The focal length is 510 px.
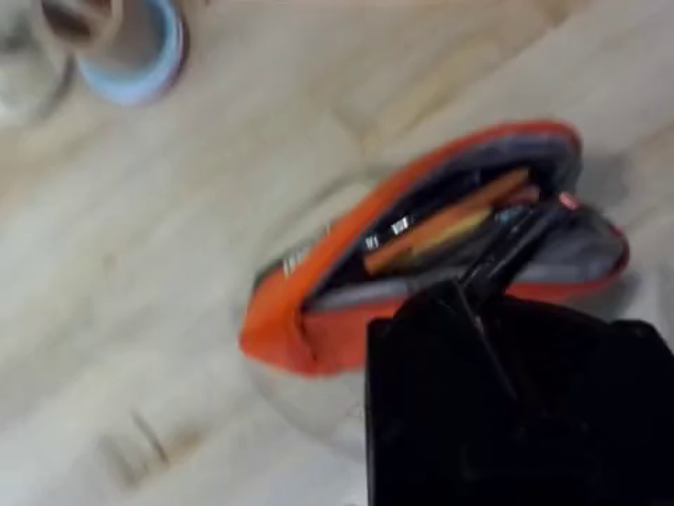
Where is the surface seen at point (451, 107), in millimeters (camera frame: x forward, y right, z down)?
(348, 78, -99)

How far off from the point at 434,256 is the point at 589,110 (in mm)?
142

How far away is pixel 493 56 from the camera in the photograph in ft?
1.122

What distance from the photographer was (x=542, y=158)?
0.291 m

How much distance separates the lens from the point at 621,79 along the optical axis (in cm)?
32.7

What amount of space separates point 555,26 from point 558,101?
0.050 metres

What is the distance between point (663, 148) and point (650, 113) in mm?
24

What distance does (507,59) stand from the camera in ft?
1.117

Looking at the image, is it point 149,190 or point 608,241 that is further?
point 149,190

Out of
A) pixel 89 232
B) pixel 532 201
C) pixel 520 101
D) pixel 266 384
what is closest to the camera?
pixel 532 201

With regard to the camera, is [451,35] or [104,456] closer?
[451,35]

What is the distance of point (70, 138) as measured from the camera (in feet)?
1.315

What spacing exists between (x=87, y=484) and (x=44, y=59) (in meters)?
0.324

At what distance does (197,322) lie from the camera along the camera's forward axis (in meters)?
0.383

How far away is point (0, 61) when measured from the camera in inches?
15.77

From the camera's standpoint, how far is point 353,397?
0.361 metres

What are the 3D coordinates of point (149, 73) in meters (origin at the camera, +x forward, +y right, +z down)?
(0.373, -0.134, -0.128)
